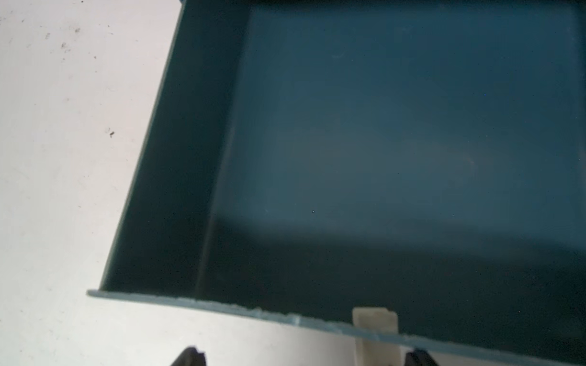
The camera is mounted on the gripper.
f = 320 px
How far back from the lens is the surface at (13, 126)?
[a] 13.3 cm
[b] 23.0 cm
[b]

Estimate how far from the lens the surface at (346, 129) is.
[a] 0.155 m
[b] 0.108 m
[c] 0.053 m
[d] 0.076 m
[a]

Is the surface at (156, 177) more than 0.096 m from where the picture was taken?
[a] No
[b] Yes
[b]

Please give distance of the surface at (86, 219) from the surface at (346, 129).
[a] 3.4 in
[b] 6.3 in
[b]

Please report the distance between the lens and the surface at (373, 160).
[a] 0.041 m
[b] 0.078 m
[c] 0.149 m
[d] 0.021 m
[c]

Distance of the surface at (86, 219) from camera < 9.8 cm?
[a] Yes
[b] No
[b]

